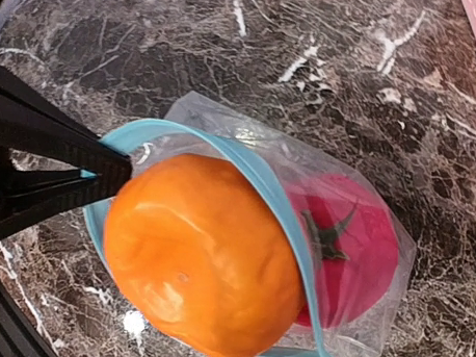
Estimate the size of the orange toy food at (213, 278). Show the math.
True span ≈ 7.4 cm
Edge pixels: (144, 173), (262, 351)
Span in the image = √((262 − 144)² + (351 − 173)²) = 214 px
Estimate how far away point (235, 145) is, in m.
0.122
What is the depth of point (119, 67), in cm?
28.3
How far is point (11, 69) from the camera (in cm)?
32.7
